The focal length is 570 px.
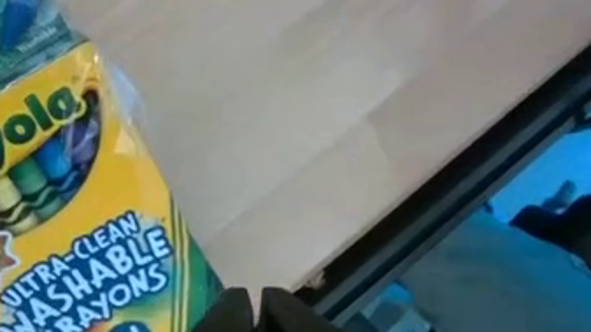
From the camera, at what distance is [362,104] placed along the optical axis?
9.06 inches

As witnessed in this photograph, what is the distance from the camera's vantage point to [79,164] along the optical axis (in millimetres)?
148

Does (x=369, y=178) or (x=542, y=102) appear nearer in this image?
(x=369, y=178)

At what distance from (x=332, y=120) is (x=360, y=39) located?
3.1 centimetres

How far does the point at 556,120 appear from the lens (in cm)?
28.5

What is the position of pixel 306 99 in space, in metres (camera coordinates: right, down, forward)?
(0.003, -0.024, 0.216)

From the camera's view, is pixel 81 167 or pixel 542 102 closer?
pixel 81 167

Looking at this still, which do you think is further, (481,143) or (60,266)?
(481,143)

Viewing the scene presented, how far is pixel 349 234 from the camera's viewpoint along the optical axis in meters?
0.247

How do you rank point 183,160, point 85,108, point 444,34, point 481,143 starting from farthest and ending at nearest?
1. point 481,143
2. point 444,34
3. point 183,160
4. point 85,108

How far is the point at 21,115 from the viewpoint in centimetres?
13.8

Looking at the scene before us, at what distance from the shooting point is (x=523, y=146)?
0.278 metres

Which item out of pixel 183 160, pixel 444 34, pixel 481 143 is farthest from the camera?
pixel 481 143

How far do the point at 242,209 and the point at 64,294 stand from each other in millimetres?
79

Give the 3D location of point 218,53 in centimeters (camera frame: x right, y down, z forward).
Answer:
(-2.7, -3.7, 19.3)

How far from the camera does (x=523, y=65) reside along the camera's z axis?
27.0 cm

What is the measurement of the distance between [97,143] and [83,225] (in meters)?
0.024

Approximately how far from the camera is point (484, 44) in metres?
0.255

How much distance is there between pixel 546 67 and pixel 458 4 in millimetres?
63

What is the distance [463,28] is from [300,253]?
11.1 cm

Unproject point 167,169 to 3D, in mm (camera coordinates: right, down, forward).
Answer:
(-45, 1, 194)

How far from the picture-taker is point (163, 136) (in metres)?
0.190
